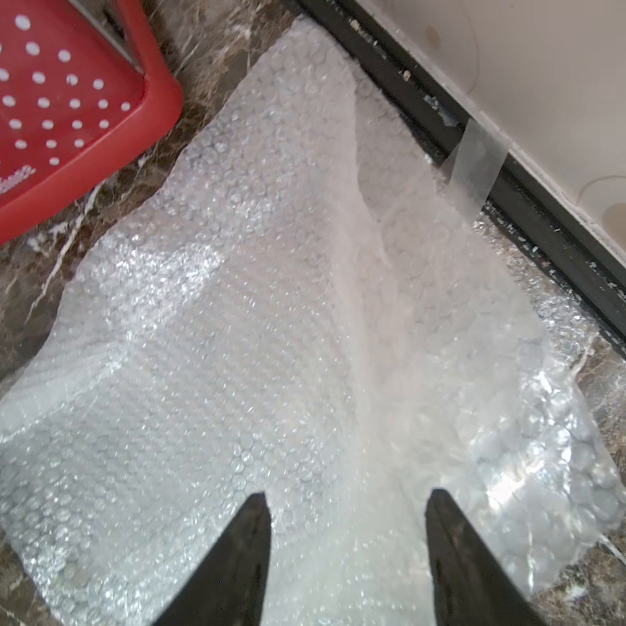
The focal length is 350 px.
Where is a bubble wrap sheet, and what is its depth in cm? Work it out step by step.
Pixel: (298, 342)
Opposite edges: (36, 582), (492, 253)
Apparent span = sqrt((492 - 36)**2 + (582 - 253)**2) = 562 px
Actual span ~ 44.7 cm
Depth = focal length * actual span / apparent span = 350 * 44.7 / 562 = 27.8 cm
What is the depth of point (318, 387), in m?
0.272
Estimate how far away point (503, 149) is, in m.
0.283
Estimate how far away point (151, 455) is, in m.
0.285
